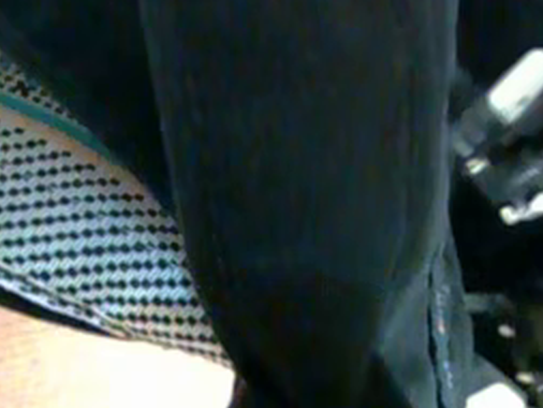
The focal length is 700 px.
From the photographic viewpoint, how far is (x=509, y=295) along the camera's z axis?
0.227 meters

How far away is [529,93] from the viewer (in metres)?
0.203

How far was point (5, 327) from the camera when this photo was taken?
0.316m

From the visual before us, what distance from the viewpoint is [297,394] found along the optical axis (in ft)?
0.266

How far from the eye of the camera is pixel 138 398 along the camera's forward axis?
1.066 ft

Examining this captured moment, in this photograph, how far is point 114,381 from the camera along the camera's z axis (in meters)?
0.323

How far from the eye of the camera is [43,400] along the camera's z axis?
324 mm

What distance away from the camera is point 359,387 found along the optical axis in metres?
0.080
